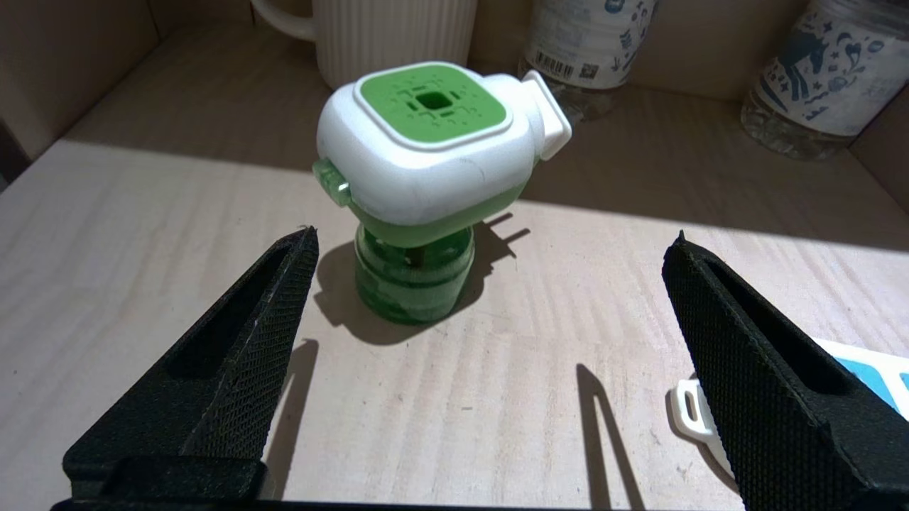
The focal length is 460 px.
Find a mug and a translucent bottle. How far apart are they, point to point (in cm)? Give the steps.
Mug: pixel (371, 34), depth ≈ 23.2 cm
Translucent bottle: pixel (588, 33), depth ≈ 24.8 cm
Difference in the image plane ≈ 11.5 cm
Depth difference = 24.8 - 23.2 = 1.6 cm
Total distance = sqrt(difference in the image plane^2 + depth difference^2) = sqrt(11.5^2 + 1.6^2) = 11.6 cm
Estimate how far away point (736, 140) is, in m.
0.303
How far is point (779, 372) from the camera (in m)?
0.077
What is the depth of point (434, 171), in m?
0.115
